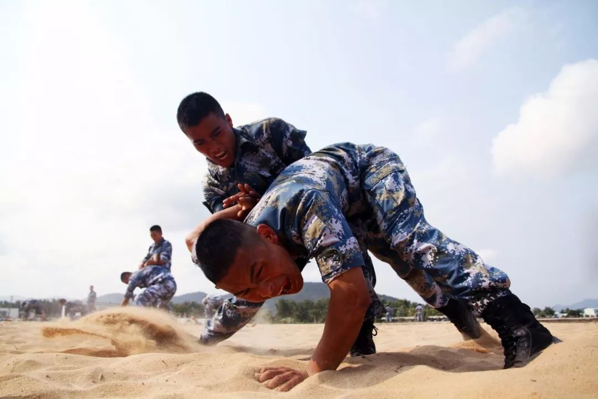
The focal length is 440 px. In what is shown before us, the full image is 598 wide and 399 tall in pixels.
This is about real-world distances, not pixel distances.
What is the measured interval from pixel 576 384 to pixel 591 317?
8298 millimetres

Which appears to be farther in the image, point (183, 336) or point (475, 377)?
point (183, 336)

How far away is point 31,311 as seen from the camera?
51.5 feet

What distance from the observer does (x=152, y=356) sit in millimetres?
2590

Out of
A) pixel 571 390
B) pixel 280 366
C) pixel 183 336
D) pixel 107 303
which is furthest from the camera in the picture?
pixel 107 303

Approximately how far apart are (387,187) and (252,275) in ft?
3.20

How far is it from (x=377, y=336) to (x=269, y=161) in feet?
11.2

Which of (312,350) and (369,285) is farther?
(312,350)

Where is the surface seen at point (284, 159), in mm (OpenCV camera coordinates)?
(-113, -310, 3363)

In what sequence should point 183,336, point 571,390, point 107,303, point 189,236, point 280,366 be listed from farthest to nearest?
point 107,303
point 183,336
point 189,236
point 280,366
point 571,390

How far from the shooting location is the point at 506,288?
205 centimetres

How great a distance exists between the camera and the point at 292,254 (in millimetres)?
2338

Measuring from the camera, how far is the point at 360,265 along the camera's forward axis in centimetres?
200

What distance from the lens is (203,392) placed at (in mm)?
1704

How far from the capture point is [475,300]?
81.2 inches

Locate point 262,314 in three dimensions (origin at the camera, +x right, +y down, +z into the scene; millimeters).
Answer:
(-1083, 3380, 12797)

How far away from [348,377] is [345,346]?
0.14 m

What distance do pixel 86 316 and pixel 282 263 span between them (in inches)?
121

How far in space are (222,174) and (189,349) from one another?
1450 mm

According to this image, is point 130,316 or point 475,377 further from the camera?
point 130,316

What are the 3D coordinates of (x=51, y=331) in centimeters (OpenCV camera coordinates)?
(-219, 117, 386)

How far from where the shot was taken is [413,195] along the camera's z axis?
8.04ft

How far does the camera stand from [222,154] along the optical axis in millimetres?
3201
